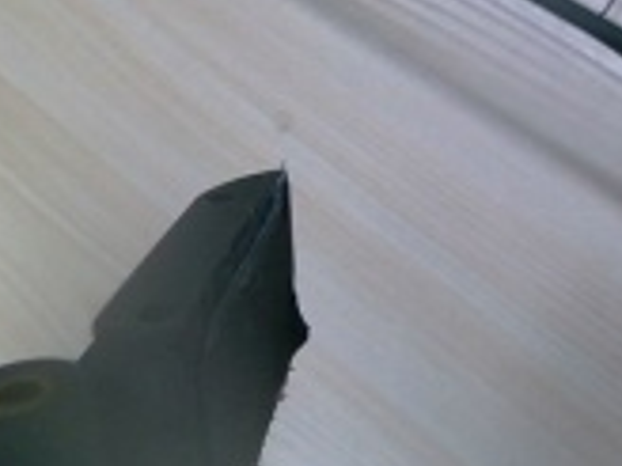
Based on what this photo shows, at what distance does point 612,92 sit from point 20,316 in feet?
0.63

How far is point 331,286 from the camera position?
0.741 ft

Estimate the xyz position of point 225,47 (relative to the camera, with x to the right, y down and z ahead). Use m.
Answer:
(-0.024, -0.055, 0.248)

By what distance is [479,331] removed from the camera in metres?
0.20

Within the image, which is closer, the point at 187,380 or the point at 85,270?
the point at 187,380

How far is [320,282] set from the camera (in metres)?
0.23

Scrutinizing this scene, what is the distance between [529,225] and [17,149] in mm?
172

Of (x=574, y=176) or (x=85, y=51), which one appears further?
(x=85, y=51)

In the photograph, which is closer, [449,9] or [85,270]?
[449,9]

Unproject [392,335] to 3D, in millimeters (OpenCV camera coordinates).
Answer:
(22, 26, 216)

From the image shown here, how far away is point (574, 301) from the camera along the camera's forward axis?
0.635 ft

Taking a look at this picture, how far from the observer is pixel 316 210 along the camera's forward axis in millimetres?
229

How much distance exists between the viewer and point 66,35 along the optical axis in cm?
27.9

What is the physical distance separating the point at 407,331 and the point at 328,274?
28mm

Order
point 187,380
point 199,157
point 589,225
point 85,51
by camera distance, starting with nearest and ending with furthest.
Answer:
point 187,380, point 589,225, point 199,157, point 85,51

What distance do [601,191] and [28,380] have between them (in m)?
0.15

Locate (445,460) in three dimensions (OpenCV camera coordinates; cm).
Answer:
(3.4, 5.7, 20.7)

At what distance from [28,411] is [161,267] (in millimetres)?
20

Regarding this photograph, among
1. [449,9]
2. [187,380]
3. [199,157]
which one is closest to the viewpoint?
[187,380]

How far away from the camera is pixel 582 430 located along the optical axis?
0.19 metres

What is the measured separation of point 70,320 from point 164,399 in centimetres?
20.5

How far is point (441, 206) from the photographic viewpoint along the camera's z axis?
0.694ft

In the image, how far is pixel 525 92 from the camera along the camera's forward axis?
202mm
